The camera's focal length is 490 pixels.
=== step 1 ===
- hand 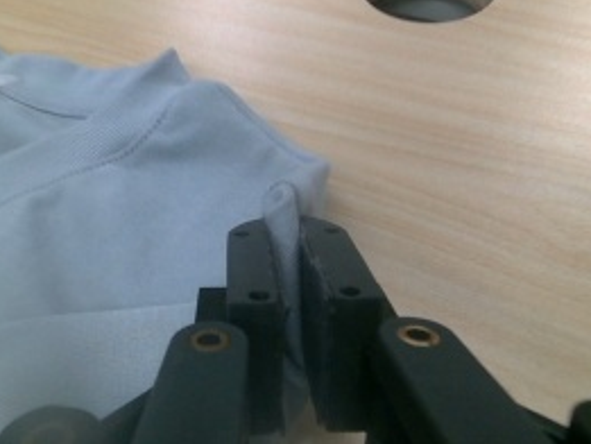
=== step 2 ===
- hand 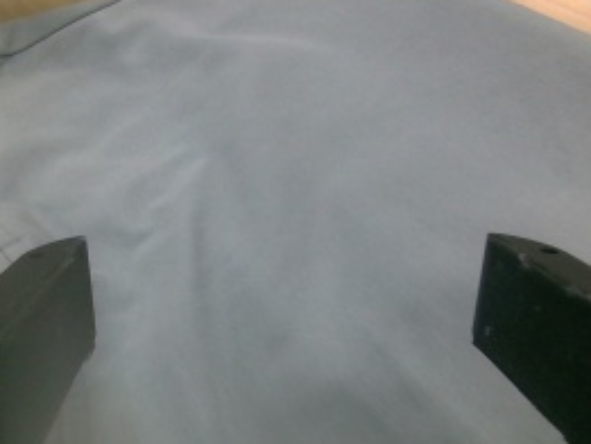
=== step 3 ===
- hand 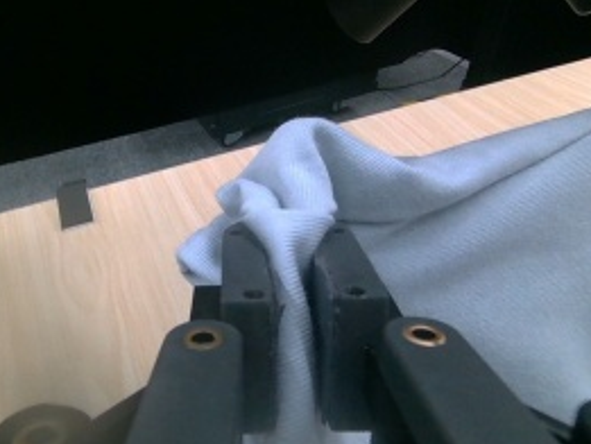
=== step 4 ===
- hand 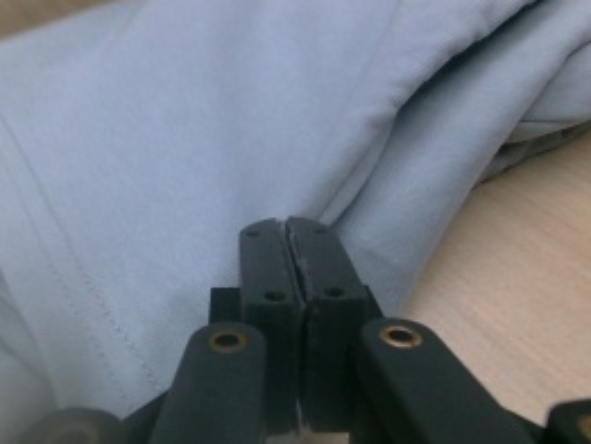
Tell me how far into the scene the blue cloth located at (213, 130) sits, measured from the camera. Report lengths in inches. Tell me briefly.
Somewhere near 5.5 inches.
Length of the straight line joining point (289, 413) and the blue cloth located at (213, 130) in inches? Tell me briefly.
The distance is about 3.4 inches.
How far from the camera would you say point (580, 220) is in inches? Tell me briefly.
5.2 inches or so.
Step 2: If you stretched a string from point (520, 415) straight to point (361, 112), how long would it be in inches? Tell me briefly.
About 5.0 inches apart.
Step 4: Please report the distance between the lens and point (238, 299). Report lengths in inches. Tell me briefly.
Close to 3.3 inches.
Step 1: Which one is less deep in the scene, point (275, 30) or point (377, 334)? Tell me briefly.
Pretty sure it's point (377, 334).
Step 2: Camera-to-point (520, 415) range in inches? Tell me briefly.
5.3 inches, roughly.
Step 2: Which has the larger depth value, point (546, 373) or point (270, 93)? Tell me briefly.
Point (270, 93), by depth.
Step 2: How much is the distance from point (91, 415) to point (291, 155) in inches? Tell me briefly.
~4.6 inches
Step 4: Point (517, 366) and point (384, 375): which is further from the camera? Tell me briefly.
Point (517, 366) is farther.
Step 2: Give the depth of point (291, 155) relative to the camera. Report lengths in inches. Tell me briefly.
Around 7.7 inches.
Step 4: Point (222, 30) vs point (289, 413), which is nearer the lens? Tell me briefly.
The nearer one is point (289, 413).
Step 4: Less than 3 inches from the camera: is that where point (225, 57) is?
No
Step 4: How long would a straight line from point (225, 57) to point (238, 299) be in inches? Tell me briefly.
They're about 3.9 inches apart.
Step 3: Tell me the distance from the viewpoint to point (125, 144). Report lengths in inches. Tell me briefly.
It's about 63.0 inches away.
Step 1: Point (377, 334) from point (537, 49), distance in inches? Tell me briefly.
~5.6 inches
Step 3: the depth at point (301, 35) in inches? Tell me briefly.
54.1 inches from the camera.
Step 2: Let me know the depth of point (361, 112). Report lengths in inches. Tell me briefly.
8.3 inches from the camera.
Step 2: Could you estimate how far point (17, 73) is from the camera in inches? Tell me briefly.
Its depth is about 9.4 inches.
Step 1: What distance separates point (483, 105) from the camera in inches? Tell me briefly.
The camera is 6.3 inches from point (483, 105).
